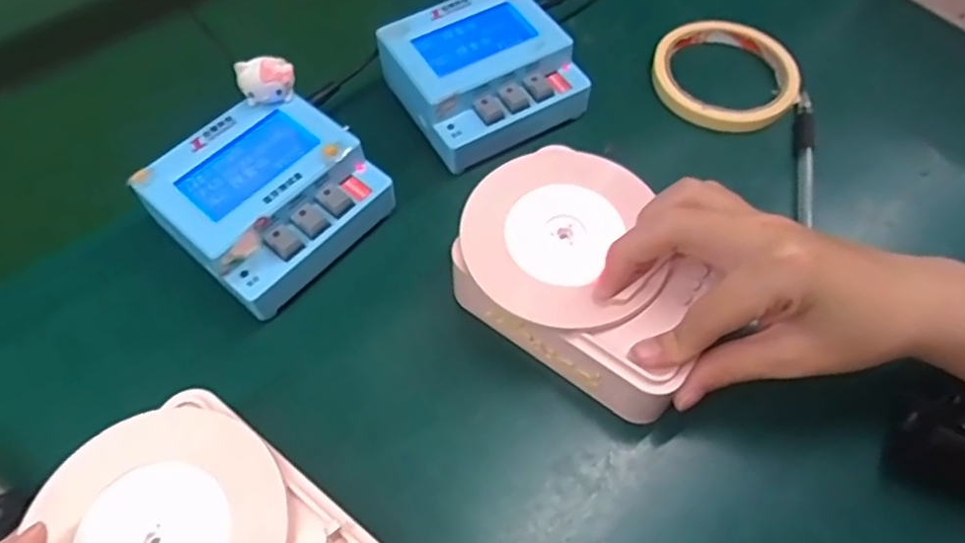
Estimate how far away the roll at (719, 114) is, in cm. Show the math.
Endpoints: (652, 76), (801, 76)
Physical size ≈ 10.0 cm
Apparent size = 801 - 652 = 149 px
Focal length ≈ 660 px
Depth = focal length · physical size / apparent size = 660 · 10.0 / 149 = 44.3 cm
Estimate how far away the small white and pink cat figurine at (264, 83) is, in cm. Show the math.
Endpoints: (236, 80), (295, 80)
Physical size ≈ 3.3 cm
Apparent size = 295 - 236 = 59 px
Depth = focal length · physical size / apparent size = 660 · 3.3 / 59 = 36.9 cm
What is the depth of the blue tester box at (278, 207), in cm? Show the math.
Endpoints: (197, 259), (348, 126)
Physical size ≈ 11.3 cm
Apparent size = √((348 - 197)² + (259 - 126)²) = 201 px
Depth = focal length · physical size / apparent size = 660 · 11.3 / 201 = 37.1 cm
